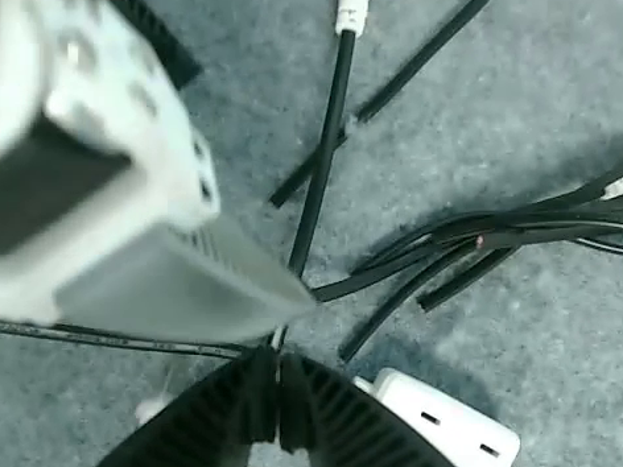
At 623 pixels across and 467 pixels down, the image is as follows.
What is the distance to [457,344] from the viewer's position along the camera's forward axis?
0.687ft

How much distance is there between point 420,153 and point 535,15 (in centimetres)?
7.7

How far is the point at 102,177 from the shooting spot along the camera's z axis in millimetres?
75

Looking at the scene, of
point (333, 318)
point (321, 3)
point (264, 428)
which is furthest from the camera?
point (321, 3)

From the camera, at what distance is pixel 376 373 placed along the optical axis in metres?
0.205

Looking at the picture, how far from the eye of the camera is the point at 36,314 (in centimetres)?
8.5

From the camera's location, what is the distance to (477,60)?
232mm

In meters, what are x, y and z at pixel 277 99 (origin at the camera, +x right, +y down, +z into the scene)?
(-0.012, -0.049, 0.219)

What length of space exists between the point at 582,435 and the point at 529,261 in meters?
0.065

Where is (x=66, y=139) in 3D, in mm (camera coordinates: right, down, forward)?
(-27, -10, 67)

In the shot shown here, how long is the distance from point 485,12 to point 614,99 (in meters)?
0.062

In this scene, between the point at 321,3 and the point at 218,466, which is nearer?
the point at 218,466

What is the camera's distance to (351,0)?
0.217 meters

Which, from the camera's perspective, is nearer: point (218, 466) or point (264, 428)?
point (218, 466)

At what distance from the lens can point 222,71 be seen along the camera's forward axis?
0.715 ft

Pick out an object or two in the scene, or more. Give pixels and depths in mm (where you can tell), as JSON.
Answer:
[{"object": "white outlet socket", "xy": [441, 428], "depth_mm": 186}, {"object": "thin black cable", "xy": [66, 335]}]

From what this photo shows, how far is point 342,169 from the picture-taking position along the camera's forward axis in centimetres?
21.7

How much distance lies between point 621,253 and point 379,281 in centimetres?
9.4
